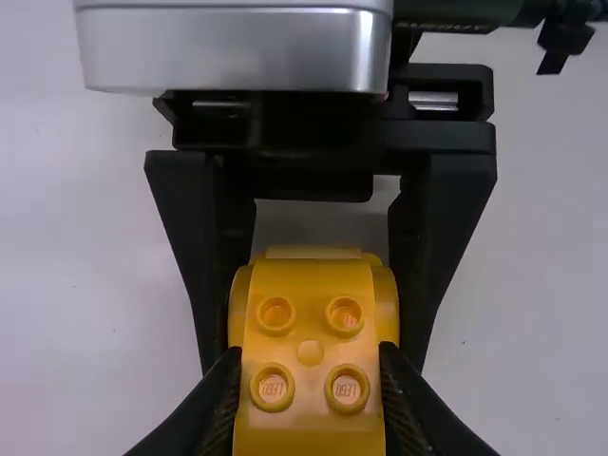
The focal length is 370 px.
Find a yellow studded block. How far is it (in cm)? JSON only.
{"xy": [310, 328], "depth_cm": 9.2}
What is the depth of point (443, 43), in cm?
24.6
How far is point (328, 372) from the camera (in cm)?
8.6
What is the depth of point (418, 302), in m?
0.105
